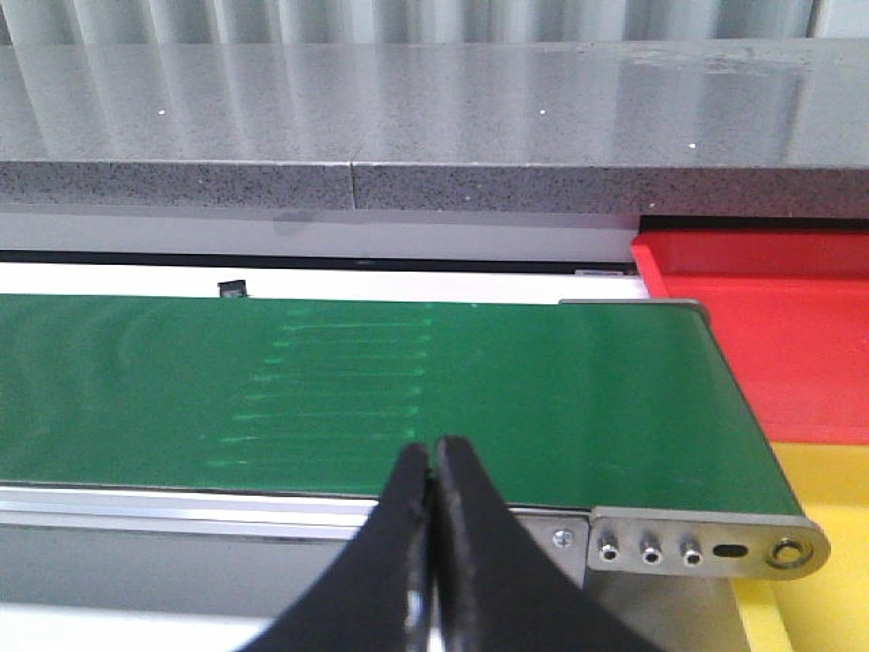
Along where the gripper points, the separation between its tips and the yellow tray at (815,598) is 12.5 cm.
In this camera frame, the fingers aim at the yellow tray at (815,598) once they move down.
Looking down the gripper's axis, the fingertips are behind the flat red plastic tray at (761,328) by 33.5 cm.
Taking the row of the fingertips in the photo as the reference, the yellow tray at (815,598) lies below it.
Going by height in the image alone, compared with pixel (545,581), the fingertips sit higher.
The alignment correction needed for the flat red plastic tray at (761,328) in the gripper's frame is 22.3 cm right and 10.3 cm down.
